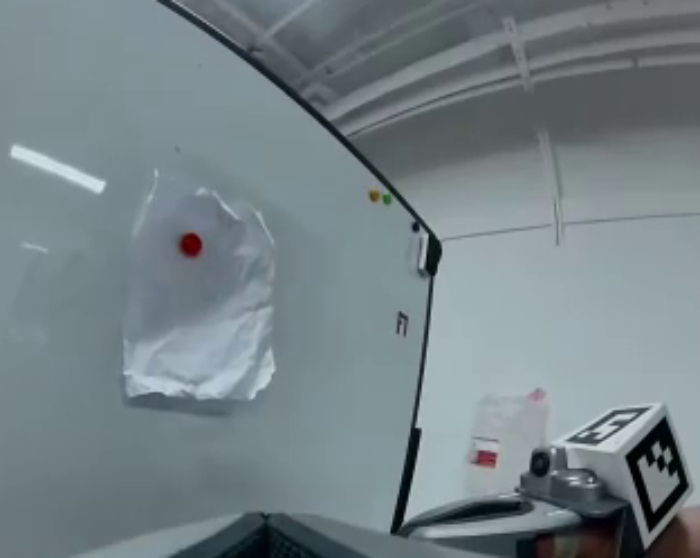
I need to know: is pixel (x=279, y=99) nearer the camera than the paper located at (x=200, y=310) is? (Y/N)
N
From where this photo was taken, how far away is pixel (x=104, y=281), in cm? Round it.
It's 33 cm away.
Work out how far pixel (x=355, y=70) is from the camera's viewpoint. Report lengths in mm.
2130 mm or so.
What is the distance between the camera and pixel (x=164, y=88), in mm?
It's roughly 432 mm from the lens.
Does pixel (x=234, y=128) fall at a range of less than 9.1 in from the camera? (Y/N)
N
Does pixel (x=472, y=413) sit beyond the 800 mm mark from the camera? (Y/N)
Y
